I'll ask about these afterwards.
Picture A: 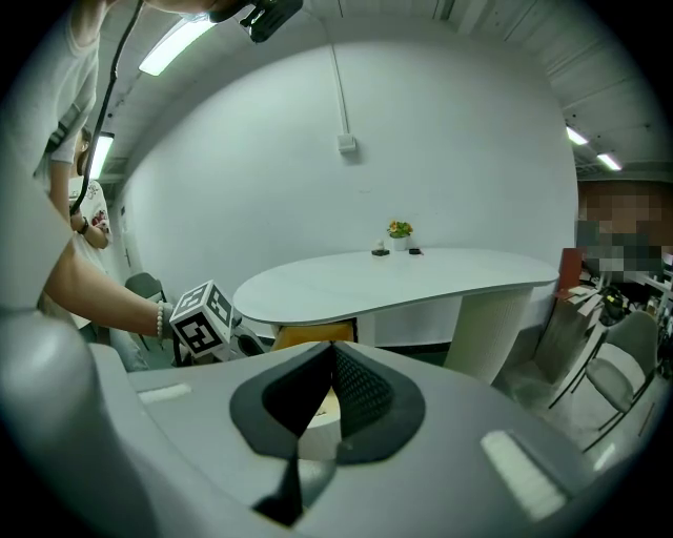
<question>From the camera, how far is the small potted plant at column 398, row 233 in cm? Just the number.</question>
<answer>72.9</answer>
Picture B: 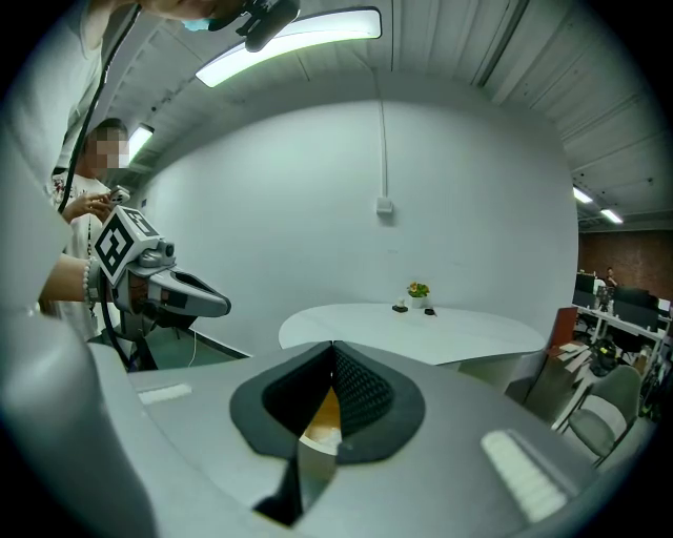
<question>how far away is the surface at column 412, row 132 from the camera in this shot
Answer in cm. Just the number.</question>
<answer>79.2</answer>
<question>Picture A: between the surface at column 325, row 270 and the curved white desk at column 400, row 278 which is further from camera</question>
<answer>surface at column 325, row 270</answer>
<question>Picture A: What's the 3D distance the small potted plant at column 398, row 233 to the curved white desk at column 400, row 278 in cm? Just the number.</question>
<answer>37.0</answer>
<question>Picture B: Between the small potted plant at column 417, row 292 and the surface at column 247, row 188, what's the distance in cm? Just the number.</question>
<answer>139.3</answer>
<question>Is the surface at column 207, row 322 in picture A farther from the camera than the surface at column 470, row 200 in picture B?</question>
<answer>no</answer>
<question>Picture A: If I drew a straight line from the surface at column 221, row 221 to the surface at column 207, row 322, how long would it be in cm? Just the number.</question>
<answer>110.8</answer>
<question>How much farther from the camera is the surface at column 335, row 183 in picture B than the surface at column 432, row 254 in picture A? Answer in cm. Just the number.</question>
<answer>29.3</answer>
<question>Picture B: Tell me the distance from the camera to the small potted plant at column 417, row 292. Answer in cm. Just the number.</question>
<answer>81.4</answer>
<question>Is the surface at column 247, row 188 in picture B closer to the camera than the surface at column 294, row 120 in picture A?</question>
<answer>no</answer>
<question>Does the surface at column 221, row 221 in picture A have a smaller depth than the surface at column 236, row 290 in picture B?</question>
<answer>yes</answer>
